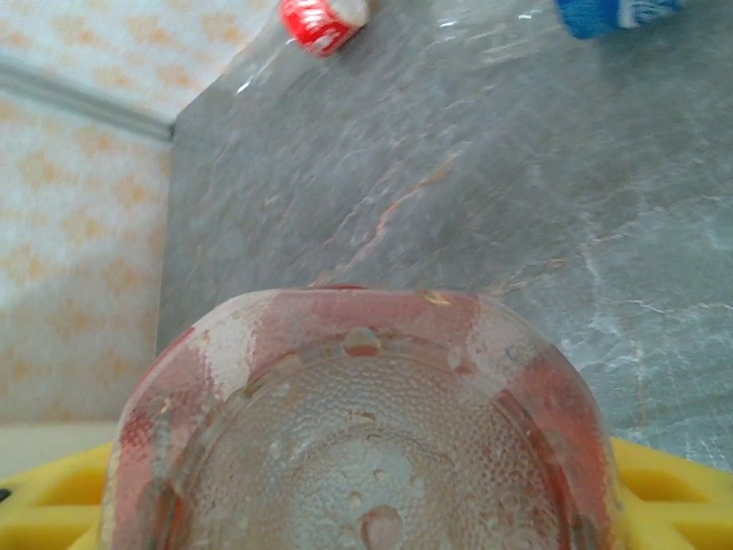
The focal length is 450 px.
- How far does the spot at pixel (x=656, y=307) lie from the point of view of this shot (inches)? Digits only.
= 8.4
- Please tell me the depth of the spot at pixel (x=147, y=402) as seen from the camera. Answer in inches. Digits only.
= 2.2
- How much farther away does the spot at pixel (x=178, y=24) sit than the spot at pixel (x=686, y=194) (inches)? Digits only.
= 12.9
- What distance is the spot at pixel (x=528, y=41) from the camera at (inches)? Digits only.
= 11.0
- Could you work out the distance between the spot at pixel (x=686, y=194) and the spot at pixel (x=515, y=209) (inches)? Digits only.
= 3.4
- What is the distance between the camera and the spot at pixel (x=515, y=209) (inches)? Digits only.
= 10.7
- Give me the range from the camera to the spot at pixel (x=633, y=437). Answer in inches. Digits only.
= 8.3
